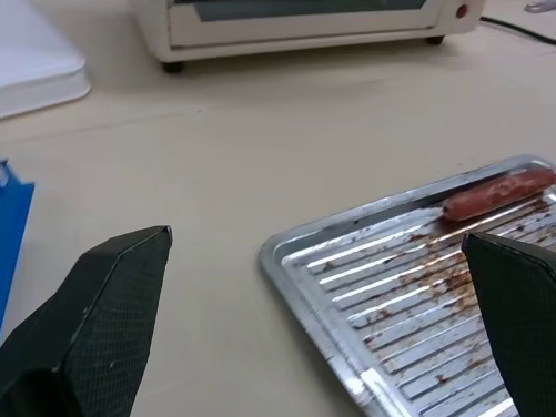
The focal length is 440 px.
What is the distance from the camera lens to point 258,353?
0.185 m

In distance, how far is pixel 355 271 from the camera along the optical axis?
219 mm

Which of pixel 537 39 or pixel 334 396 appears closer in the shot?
pixel 334 396

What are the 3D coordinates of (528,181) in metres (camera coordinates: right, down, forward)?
(0.161, -0.018, 0.276)

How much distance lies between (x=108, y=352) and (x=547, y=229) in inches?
10.29

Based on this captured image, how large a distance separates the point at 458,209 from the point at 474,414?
0.123 meters

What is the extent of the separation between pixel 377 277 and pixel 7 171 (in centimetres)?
19.1

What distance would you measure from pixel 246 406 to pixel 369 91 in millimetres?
286

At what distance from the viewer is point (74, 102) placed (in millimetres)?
332

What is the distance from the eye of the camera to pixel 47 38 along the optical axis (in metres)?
0.370

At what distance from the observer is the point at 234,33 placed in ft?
1.104

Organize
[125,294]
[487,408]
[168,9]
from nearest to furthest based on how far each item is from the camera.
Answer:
[125,294]
[487,408]
[168,9]

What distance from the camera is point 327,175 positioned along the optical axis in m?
0.281

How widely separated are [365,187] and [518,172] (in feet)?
0.360

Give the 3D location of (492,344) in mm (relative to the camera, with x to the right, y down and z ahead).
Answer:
(44, 28, 87)

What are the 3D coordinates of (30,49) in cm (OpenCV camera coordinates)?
(-19.9, -12.8, 35.2)

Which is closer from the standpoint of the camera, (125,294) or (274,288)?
(125,294)

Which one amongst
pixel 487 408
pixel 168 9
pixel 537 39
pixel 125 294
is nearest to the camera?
pixel 125 294

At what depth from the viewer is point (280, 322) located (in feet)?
0.650

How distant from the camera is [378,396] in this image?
0.168m

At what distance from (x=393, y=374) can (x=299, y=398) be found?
4.0 centimetres

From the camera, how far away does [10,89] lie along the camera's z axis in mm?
309
